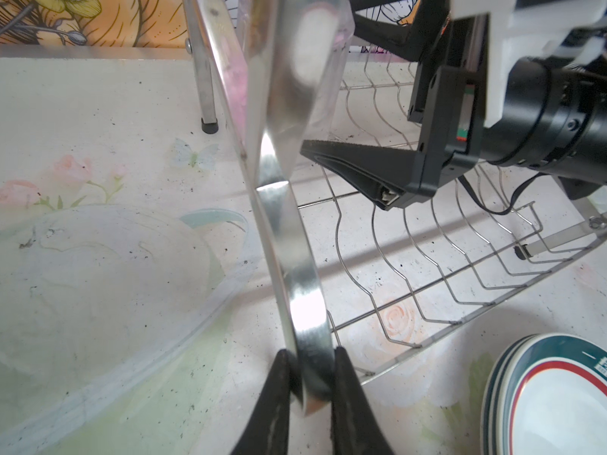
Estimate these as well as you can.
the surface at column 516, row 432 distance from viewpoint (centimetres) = 22
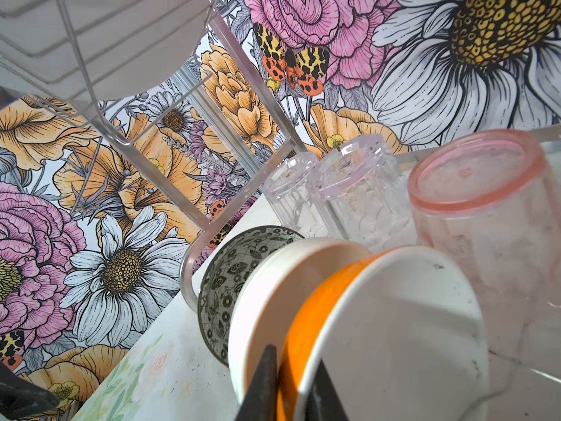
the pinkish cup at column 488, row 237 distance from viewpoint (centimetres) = 10
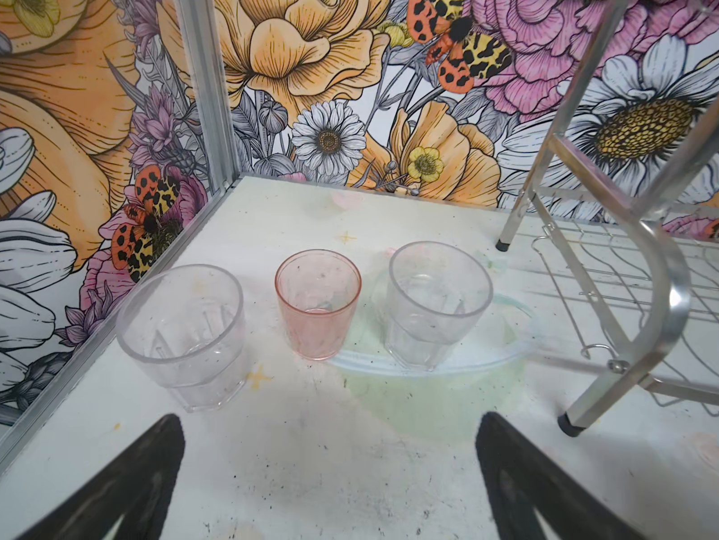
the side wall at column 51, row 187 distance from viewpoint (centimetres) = 25
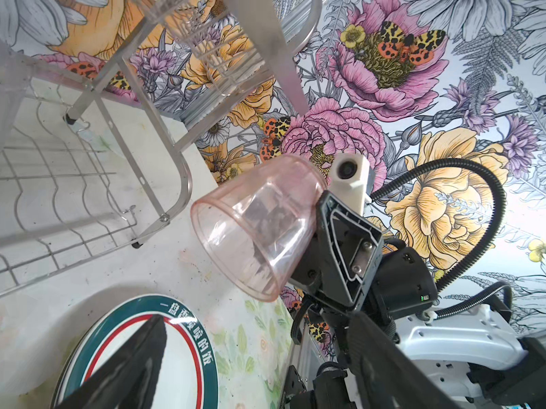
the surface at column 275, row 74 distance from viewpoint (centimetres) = 12
